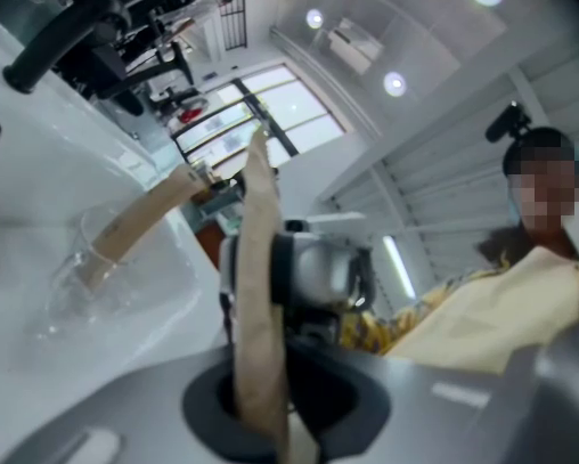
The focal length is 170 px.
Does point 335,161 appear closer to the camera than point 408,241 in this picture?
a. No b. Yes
a
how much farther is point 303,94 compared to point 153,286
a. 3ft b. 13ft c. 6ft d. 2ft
b
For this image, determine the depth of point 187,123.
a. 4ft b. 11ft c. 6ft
b
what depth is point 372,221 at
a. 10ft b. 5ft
a
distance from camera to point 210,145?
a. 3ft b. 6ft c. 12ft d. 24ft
c
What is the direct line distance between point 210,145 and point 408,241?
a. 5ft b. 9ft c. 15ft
c
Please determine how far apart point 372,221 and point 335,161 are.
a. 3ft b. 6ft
b
